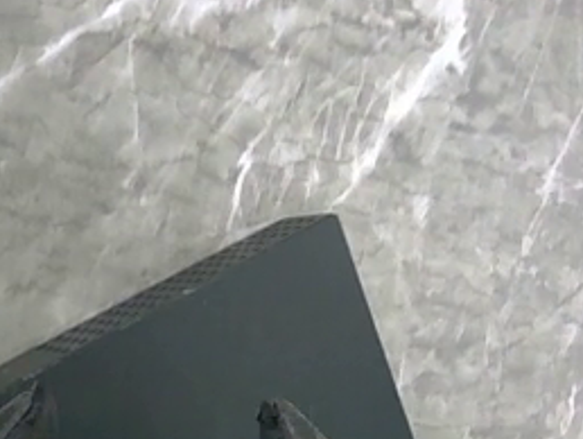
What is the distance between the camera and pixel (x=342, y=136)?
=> 11.2 in
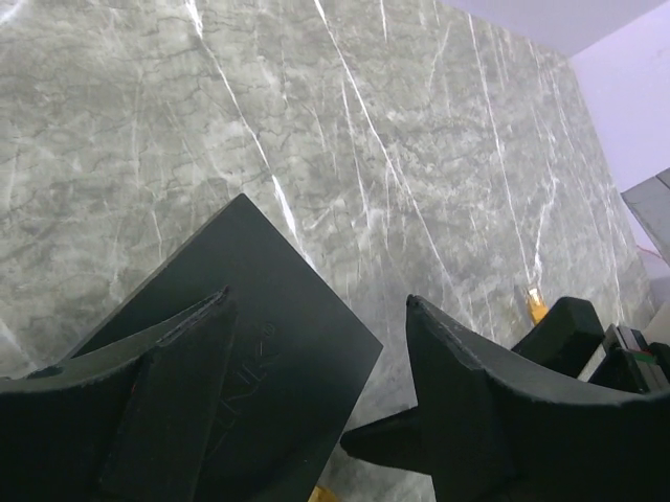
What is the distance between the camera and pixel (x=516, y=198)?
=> 15.5 in
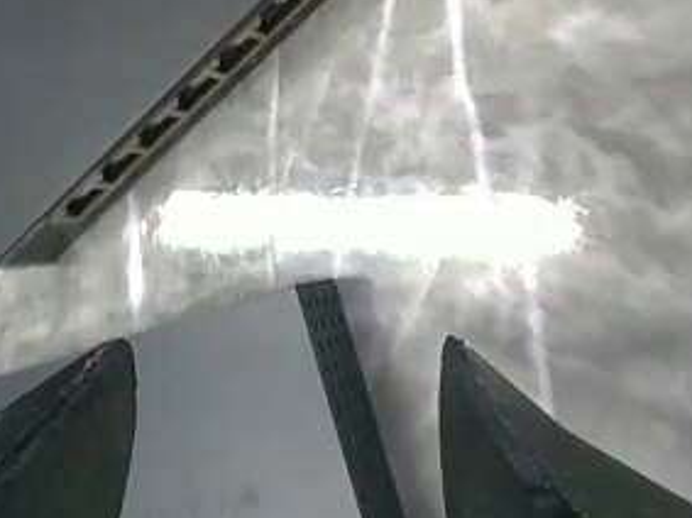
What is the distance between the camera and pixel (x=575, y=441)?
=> 4.1 in
